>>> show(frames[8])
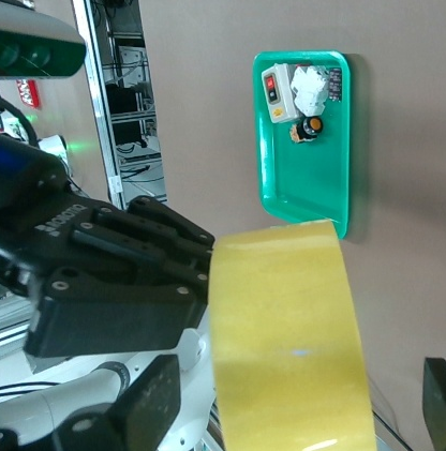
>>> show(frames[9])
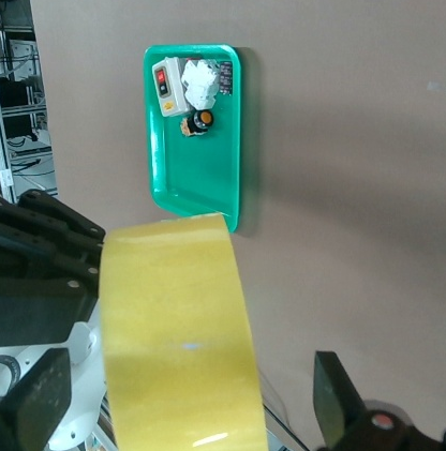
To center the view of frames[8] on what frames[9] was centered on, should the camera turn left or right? right
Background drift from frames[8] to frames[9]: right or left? left
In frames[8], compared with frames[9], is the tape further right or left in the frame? right
